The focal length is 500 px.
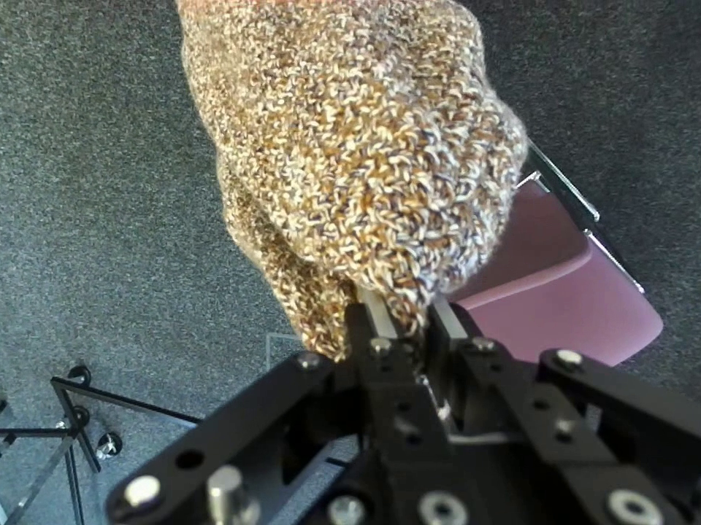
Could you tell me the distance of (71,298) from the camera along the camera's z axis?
1667mm

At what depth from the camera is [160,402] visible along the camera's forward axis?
6.219 ft

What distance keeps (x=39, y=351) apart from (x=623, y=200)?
200.2cm

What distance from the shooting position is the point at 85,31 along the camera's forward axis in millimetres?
1224

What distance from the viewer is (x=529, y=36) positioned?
1168 mm

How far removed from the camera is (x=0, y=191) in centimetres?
148.0

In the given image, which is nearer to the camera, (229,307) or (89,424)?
(229,307)

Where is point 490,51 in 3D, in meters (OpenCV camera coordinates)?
(0.319, -0.489, 1.189)

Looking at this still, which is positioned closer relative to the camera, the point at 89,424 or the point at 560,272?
the point at 560,272

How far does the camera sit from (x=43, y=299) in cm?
168.3

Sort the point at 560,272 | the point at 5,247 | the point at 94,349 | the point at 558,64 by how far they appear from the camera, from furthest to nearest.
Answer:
the point at 94,349 > the point at 5,247 > the point at 558,64 > the point at 560,272

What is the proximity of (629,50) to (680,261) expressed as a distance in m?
0.59

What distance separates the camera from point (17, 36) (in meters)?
1.24

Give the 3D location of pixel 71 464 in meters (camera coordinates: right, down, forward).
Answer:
(-1.130, 0.818, 1.929)

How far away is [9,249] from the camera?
1.59 meters

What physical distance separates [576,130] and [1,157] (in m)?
1.61

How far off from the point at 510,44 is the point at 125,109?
0.99 metres

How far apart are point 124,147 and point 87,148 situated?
117mm

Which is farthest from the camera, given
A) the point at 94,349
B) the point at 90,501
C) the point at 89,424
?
the point at 90,501

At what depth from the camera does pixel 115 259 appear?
1569mm

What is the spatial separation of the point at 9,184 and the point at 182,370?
0.85 m

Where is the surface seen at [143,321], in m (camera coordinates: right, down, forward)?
(-0.727, 0.207, 1.694)

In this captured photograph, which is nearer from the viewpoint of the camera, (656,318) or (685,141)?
(656,318)
